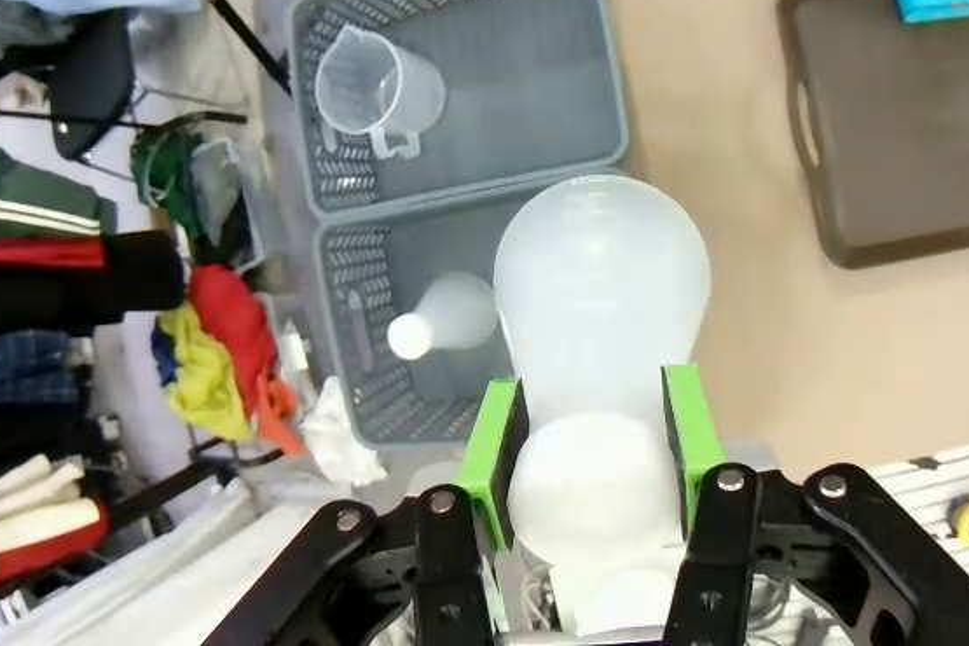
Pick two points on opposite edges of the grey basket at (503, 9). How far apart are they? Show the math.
True size ~ 31.8 cm
Edge pixels: (296, 107), (610, 38)
Apparent size = sqrt((610 - 296)**2 + (107 - 38)**2) = 321 px
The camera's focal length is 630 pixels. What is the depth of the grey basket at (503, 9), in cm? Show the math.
Depth = focal length * true size / apparent size = 630 * 31.8 / 321 = 62.4 cm
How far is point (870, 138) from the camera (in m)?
0.554
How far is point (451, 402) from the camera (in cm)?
68.5
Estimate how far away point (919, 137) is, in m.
0.539
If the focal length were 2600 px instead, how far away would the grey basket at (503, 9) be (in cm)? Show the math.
Depth = focal length * true size / apparent size = 2600 * 31.8 / 321 = 257.6 cm
